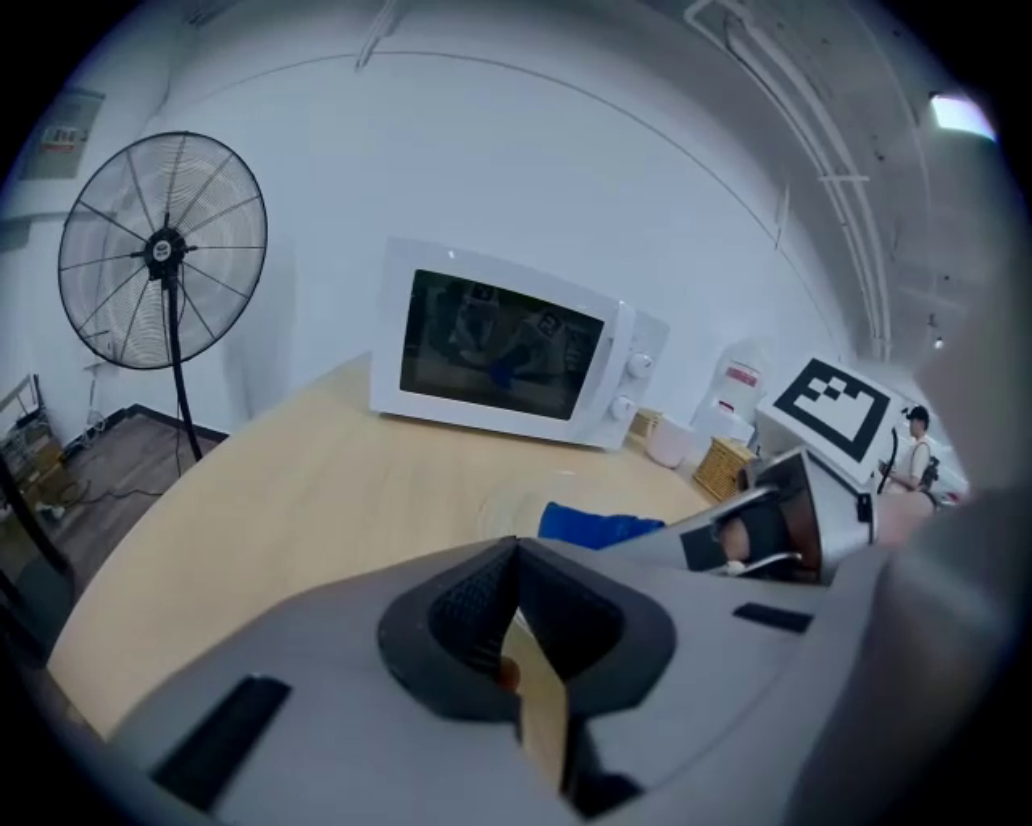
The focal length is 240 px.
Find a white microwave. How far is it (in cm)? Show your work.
Location: (486, 342)
Endpoints: (503, 430), (530, 268)
Size in the image = sqrt((530 - 503)^2 + (430 - 268)^2) = 164 px
Physical size: about 23.7 cm
Depth = focal length * physical size / size in the image = 240 * 23.7 / 164 = 34.7 cm
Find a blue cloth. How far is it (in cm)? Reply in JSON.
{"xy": [592, 531], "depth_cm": 14.0}
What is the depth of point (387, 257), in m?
0.249
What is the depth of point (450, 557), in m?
0.086
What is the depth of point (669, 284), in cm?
99.9
